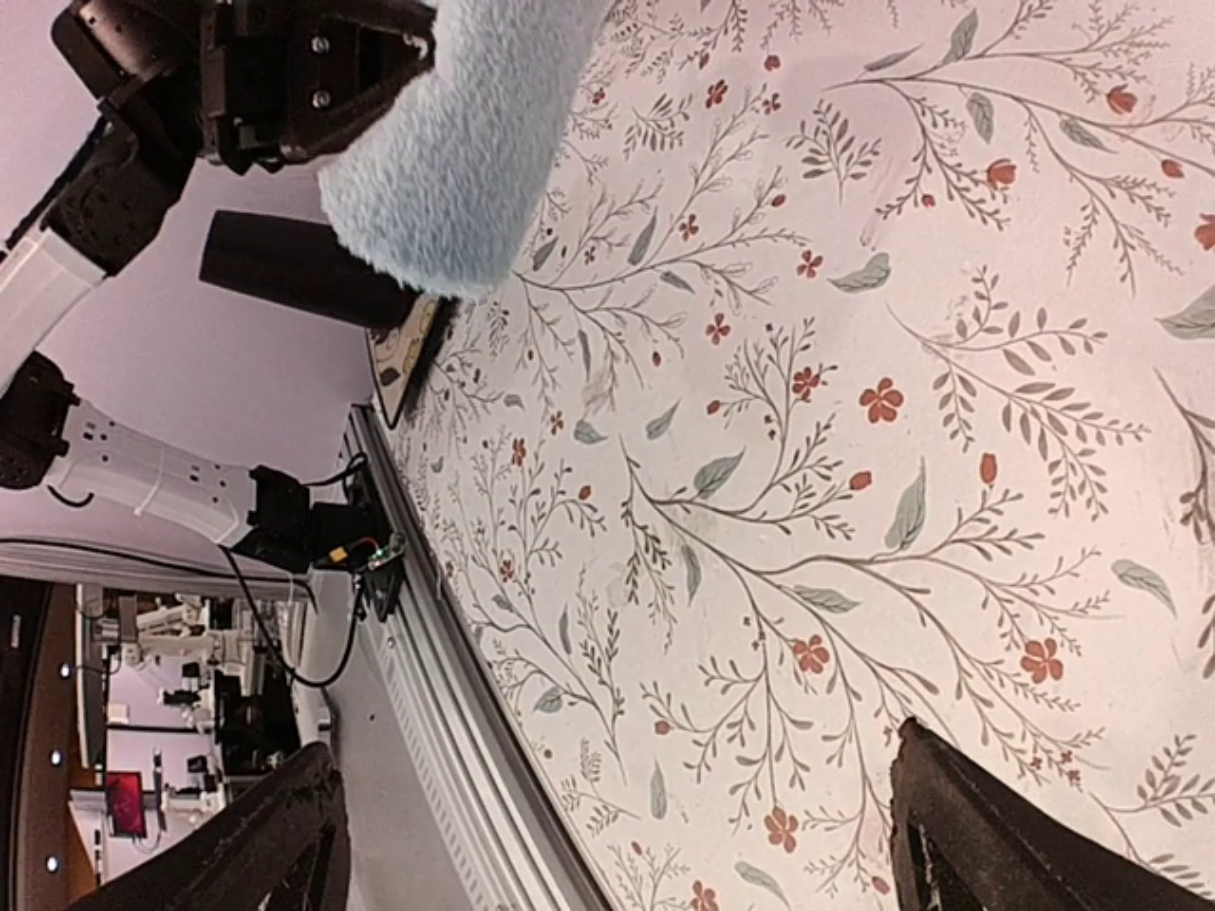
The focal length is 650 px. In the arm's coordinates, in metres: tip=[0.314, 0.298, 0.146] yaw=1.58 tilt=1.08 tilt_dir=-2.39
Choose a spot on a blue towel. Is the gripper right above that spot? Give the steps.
Blue towel: pixel (437, 190)
Spot straight below the gripper: (962, 678)
Gap right in the picture ≈ -0.044 m
Gap up in the picture ≈ 0.128 m
Picture right, in the arm's axes = (cos(yaw), sin(yaw)) = (cos(1.58), sin(1.58)) = (-0.009, 1.000)
Picture up, in the arm's axes = (-sin(yaw), cos(yaw)) = (-1.000, -0.009)
Move = gap right · picture right + gap up · picture up = -0.044 · (-0.009, 1.000) + 0.128 · (-1.000, -0.009) = (-0.128, -0.045) m
Target = tip + move = (0.314, 0.298) + (-0.128, -0.045) = (0.186, 0.253) m
Length of the move = √((-0.128)² + (-0.045)²) = 0.136 m
Lined up (within 0.02 m)? 0.136 ≥ 0.02, so no
